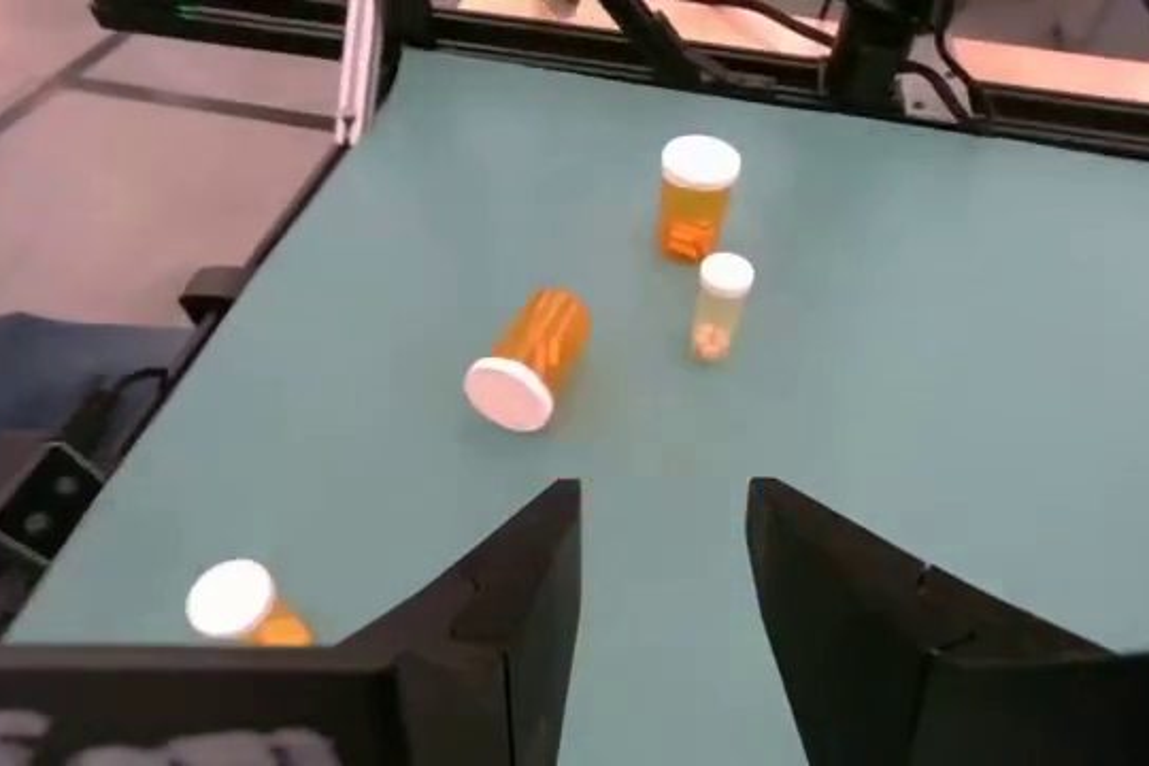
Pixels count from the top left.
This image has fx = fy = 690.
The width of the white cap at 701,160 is 2 inches.
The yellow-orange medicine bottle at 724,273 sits 14 inches from the camera.
